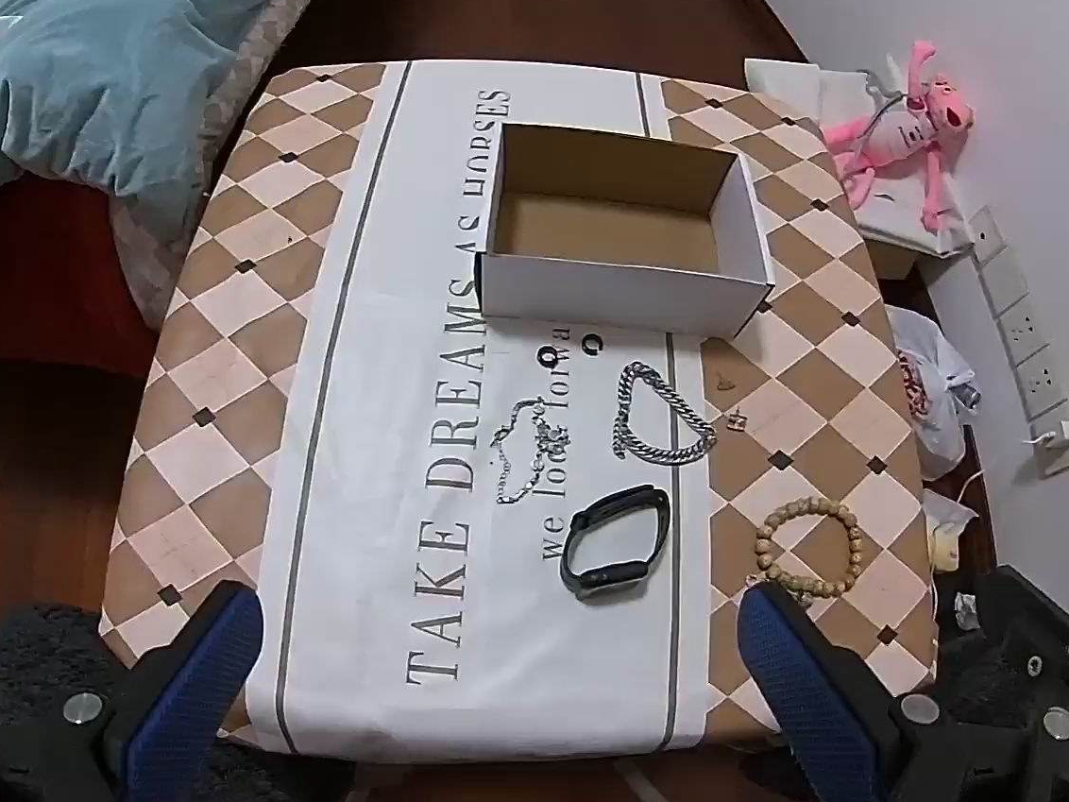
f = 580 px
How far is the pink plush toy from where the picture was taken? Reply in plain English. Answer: The depth is 0.67 meters.
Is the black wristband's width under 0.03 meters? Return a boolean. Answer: false
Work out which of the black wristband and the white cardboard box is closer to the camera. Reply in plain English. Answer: The black wristband is closest.
